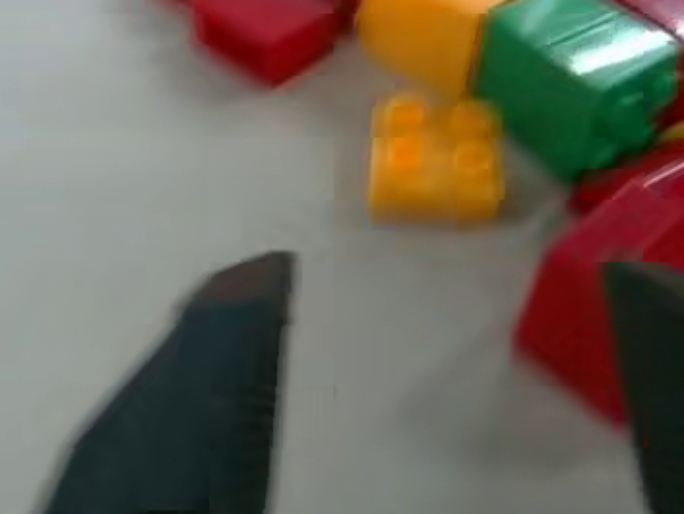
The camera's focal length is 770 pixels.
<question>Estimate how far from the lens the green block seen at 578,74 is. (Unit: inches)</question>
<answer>6.5 inches.</answer>
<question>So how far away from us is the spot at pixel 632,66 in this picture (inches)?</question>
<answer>6.6 inches.</answer>
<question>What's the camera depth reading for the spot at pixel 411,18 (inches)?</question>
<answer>7.7 inches.</answer>
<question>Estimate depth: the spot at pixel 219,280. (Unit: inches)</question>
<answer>3.6 inches.</answer>
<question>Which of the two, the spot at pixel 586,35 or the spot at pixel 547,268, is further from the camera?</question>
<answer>The spot at pixel 586,35.</answer>
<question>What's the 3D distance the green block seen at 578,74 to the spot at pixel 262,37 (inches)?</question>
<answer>3.2 inches.</answer>
